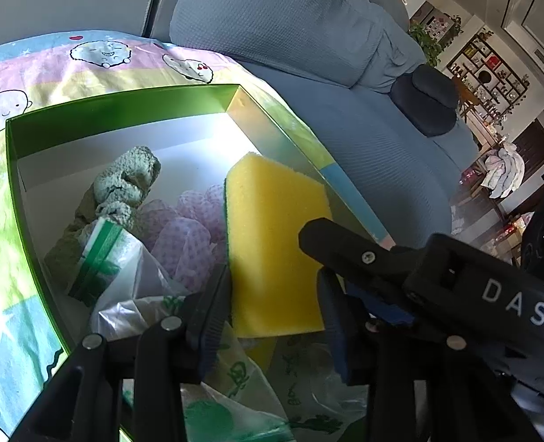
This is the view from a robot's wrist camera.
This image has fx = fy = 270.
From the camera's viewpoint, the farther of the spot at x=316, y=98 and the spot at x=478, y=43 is the spot at x=478, y=43.
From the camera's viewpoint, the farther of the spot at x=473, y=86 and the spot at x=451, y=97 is the spot at x=473, y=86.
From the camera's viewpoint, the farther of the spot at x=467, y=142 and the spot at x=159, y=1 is the spot at x=467, y=142.
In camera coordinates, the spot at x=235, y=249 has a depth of 11.9 cm.
